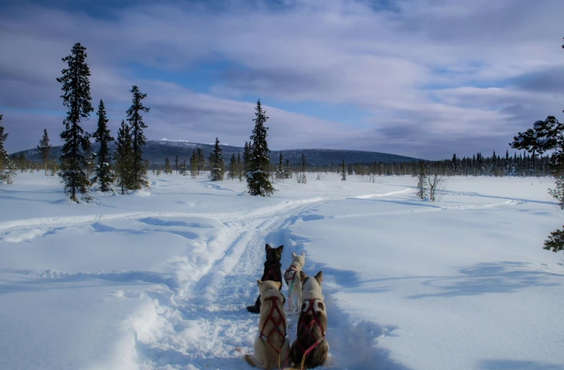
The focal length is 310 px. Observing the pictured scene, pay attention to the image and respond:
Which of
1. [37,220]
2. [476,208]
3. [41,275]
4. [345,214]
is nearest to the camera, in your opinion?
[41,275]

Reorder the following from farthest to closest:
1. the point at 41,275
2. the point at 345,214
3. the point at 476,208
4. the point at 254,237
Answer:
1. the point at 476,208
2. the point at 345,214
3. the point at 254,237
4. the point at 41,275

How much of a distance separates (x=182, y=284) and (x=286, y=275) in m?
2.66

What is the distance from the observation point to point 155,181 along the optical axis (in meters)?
58.1

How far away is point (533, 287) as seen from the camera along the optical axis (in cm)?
637

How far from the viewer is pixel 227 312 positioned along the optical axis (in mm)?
5887

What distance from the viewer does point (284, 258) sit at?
10663 mm

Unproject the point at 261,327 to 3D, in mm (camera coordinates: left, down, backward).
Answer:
(281, 1935, -4142)

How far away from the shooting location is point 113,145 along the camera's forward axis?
4048 centimetres

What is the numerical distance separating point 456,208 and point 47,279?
1220 inches

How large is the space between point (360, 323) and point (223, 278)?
4110 millimetres

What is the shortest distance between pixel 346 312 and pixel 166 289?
3.95 m

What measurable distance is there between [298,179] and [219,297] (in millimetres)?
63348

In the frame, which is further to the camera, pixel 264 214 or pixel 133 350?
pixel 264 214

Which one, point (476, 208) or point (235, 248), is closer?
point (235, 248)

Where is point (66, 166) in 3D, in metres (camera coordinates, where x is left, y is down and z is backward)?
(17.96, -1.57, -26.08)

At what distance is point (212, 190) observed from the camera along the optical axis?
4110cm

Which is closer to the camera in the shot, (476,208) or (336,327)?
(336,327)

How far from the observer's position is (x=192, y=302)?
6.33 m

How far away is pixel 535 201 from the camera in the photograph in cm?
4025

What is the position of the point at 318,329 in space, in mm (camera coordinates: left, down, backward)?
(-499, 1970, -4126)

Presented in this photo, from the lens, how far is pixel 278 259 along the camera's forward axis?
23.3 feet

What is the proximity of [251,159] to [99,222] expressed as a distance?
19884 millimetres
